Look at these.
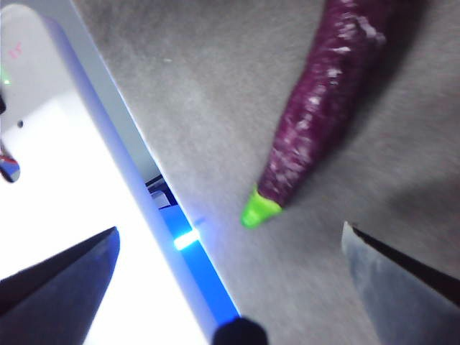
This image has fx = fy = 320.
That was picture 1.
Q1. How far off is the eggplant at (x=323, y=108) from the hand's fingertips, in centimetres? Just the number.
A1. 7.7

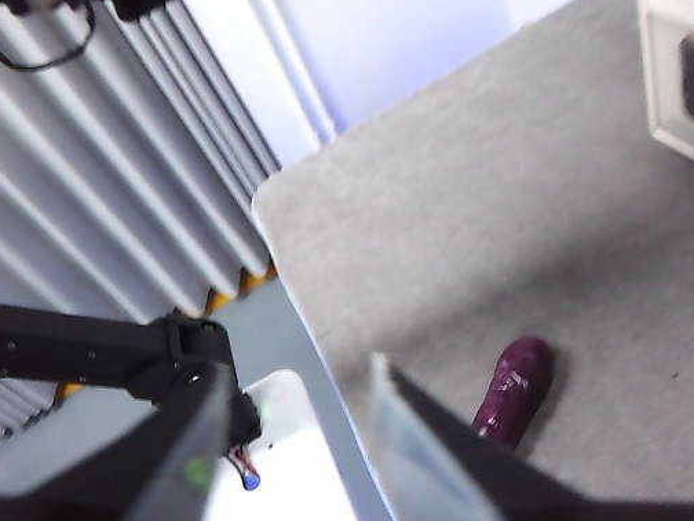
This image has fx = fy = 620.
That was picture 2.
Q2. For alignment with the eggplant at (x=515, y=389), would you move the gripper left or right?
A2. right

